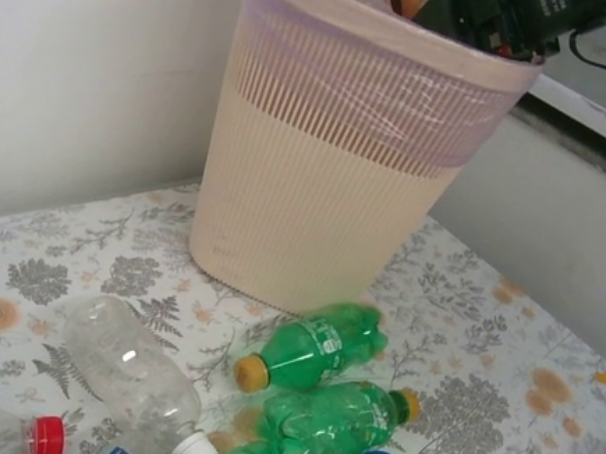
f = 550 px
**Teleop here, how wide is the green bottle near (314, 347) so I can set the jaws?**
Roughly 2.3 in

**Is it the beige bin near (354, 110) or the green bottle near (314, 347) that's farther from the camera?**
The green bottle

